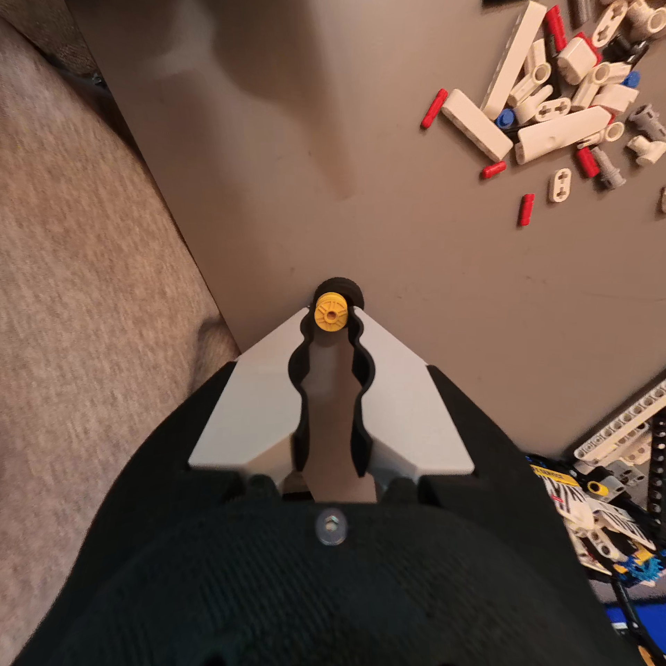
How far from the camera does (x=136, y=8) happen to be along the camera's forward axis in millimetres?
121

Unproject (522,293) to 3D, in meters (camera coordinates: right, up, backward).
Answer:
(0.116, 0.024, -0.171)

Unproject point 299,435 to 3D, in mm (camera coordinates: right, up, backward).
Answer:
(-9, -26, -71)

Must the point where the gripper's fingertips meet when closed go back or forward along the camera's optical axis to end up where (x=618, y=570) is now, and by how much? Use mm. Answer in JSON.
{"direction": "forward", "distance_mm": 35}

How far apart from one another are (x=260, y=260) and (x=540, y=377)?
20.5cm

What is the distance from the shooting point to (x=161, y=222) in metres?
0.155

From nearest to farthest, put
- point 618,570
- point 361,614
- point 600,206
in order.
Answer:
point 361,614 → point 600,206 → point 618,570

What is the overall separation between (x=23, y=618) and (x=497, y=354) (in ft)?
0.869

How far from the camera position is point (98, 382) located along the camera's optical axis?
137mm

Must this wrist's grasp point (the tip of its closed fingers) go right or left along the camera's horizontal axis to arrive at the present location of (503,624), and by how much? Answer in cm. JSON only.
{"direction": "right", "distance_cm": 2.4}

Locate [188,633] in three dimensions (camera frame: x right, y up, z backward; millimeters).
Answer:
(-20, -42, -39)

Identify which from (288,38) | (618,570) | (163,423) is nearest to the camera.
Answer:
(163,423)

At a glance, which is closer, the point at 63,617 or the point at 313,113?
the point at 63,617

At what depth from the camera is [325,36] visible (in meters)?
0.124

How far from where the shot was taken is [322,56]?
12.7cm

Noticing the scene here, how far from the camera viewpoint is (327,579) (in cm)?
4.4

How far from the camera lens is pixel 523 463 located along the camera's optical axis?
0.212ft

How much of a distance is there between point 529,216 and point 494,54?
0.075m

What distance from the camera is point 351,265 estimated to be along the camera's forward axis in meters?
0.166

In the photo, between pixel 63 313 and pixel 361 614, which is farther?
pixel 63 313

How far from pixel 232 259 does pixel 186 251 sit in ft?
0.090

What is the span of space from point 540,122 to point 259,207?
0.144m

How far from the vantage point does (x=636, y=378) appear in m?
0.195

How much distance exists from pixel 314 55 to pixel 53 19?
0.123m

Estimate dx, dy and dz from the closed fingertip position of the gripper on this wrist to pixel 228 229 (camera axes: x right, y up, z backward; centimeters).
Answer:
(-5.9, 4.4, -0.6)

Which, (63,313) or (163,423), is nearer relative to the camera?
(163,423)

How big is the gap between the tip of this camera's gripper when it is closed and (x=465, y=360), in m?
0.104
